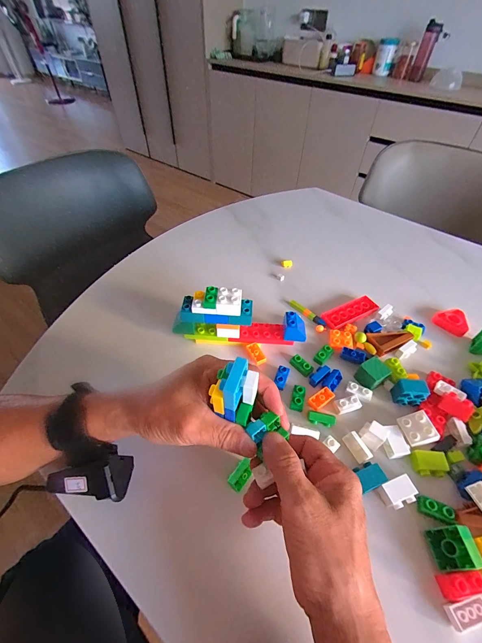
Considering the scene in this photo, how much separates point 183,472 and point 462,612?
0.271 m

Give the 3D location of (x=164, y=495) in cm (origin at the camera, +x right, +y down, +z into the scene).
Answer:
(-8.1, 18.3, 30.5)

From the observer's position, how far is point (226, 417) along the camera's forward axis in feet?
0.814

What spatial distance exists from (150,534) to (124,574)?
0.035 meters

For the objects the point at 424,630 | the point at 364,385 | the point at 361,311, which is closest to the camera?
the point at 424,630

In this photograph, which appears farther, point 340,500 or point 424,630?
point 424,630

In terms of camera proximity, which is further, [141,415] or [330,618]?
[141,415]

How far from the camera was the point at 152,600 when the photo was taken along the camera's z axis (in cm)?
25.9

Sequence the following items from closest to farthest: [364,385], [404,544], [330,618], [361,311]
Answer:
1. [330,618]
2. [404,544]
3. [364,385]
4. [361,311]

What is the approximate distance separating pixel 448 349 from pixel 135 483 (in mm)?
461

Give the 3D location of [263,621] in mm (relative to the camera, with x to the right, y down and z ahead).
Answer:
(20, 258, 250)

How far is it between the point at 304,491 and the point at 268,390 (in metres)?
0.081

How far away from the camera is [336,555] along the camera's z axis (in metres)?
0.188

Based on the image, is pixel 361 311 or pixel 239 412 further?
pixel 361 311

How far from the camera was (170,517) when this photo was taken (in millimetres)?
298

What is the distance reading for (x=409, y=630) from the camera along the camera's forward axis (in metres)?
0.243

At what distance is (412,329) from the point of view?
1.461 feet

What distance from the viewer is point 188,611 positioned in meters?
0.256

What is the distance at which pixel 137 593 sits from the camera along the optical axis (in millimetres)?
262

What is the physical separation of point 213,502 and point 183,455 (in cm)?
5.7

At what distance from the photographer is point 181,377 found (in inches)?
10.47

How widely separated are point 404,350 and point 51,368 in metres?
0.499

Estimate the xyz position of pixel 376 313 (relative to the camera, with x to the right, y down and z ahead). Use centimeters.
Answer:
(22.0, -1.2, 46.8)
